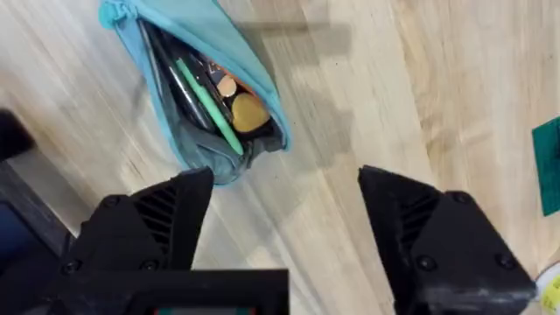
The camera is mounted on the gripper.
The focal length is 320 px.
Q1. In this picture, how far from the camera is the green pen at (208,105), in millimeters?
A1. Roughly 311 mm.

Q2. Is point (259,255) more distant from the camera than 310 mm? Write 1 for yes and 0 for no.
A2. 1

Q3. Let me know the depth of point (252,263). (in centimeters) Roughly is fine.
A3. Estimated at 45 cm.

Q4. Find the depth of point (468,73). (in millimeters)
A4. About 384 mm.

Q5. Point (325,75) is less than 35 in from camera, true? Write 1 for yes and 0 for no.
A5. 1

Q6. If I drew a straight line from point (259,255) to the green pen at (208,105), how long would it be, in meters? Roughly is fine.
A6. Just about 0.24 m.

